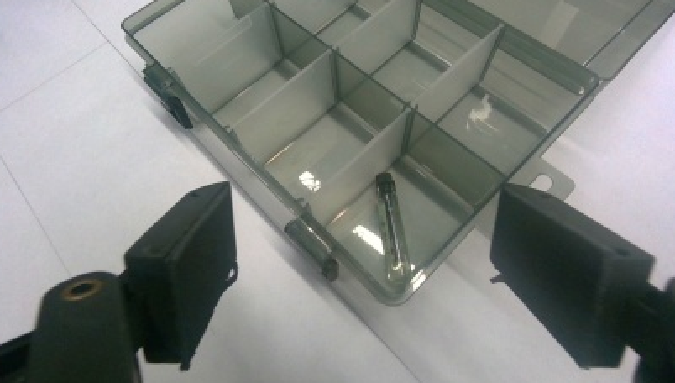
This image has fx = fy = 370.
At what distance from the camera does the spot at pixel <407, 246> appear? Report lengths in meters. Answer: ~0.172 m
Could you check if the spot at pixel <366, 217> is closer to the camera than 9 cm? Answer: no
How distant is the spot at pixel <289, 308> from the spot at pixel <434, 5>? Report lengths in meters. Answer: ~0.170 m
